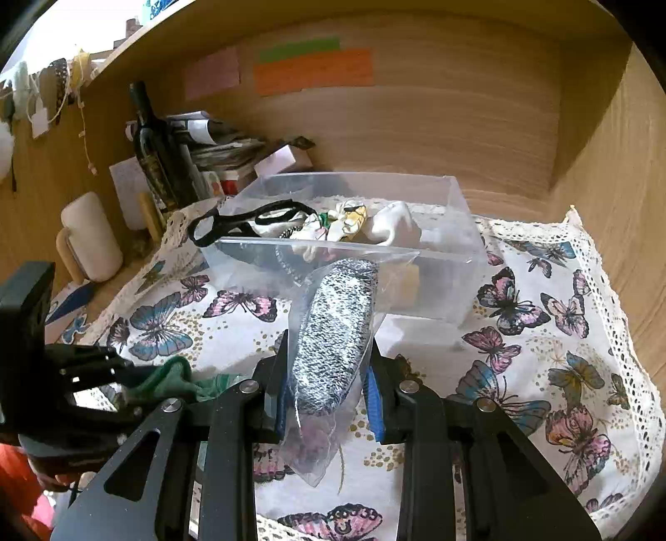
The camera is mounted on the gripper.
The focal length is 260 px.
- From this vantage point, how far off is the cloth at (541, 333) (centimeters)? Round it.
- That's 17cm.
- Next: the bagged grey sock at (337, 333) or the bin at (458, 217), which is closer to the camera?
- That's the bagged grey sock.
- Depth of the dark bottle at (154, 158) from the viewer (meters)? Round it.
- Depth: 0.28m.
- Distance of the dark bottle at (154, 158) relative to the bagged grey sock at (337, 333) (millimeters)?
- The distance is about 371mm.
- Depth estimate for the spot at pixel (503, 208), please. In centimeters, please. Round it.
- The spot at pixel (503, 208) sits about 36cm away.
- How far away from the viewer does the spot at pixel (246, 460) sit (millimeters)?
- Looks like 49mm.
